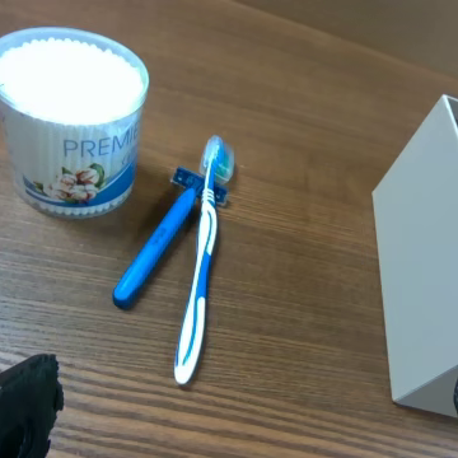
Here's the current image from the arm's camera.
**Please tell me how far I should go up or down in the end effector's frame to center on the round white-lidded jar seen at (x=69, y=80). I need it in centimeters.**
up: 4.7 cm

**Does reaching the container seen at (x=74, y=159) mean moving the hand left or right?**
left

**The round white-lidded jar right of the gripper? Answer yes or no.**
no

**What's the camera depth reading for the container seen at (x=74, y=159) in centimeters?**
about 22.1 cm

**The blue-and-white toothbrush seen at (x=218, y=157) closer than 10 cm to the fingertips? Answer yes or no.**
no

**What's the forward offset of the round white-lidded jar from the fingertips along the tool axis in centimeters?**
about 16.1 cm

